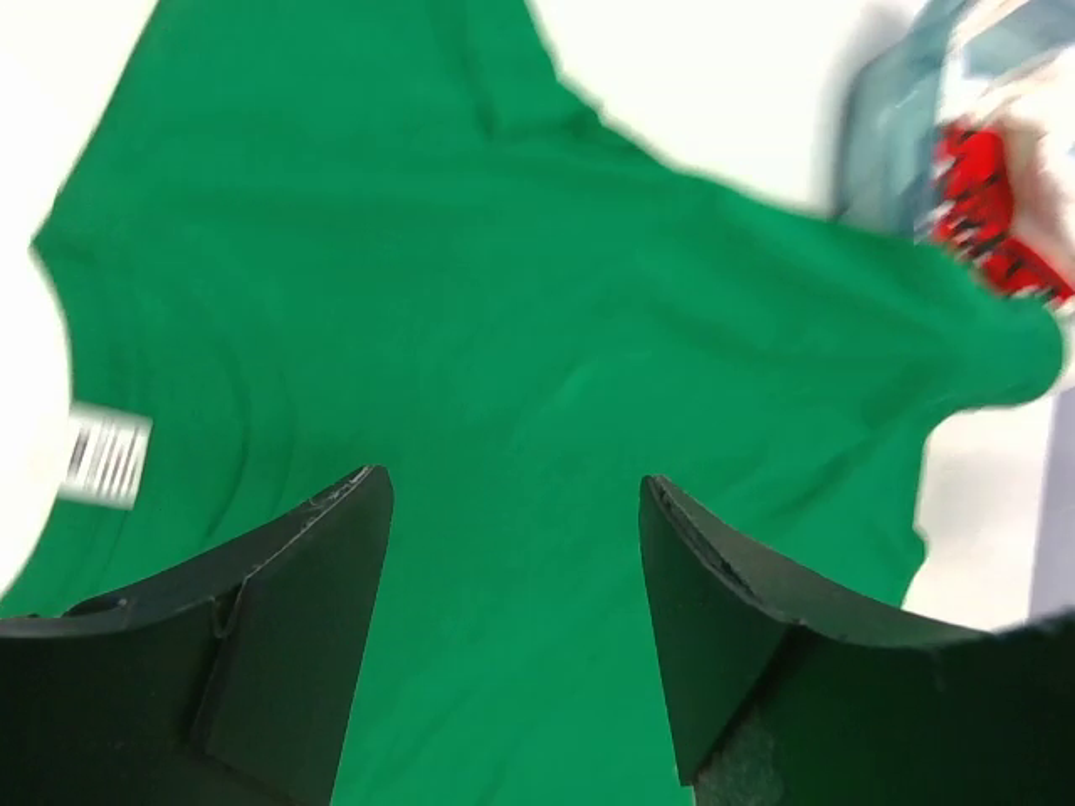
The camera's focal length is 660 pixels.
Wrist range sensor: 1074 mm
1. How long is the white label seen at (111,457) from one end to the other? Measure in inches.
1.6in
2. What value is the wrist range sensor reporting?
1074 mm
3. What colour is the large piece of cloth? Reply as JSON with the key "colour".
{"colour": "green"}
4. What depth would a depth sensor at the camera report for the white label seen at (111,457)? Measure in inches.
10.8in
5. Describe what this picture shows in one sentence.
Two dark gripper fingers are open above a piece of green fabric spread on a white surface, with a clear container holding red and white items at the upper right.
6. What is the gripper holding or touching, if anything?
Nothing is held between the fingers.
